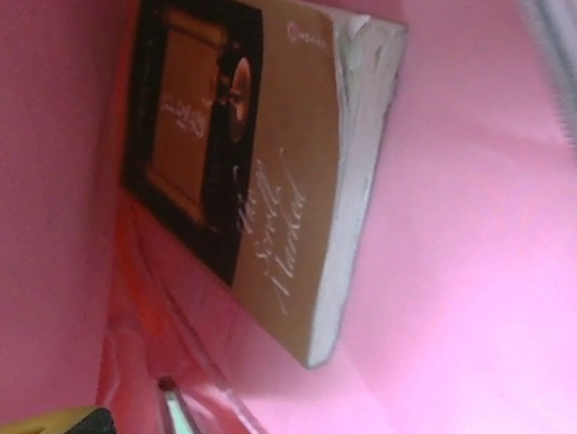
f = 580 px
The camera is separated from the spot at pixel [234, 396] by 318 millimetres.
The spot at pixel [259, 127] sits 246 millimetres from the camera.
Relative to the camera, the spot at pixel [199, 56] sits at a depth of 281 millimetres.
The depth at the spot at pixel [130, 162] is 359 millimetres.
Going straight from the spot at pixel [148, 53] to the spot at pixel [259, 127] covers 114 millimetres.
Of the spot at pixel [260, 247] and the spot at pixel [148, 53], the camera is farther from the spot at pixel [148, 53].
From where the picture was taken, the spot at pixel [348, 319] is about 242 millimetres away.
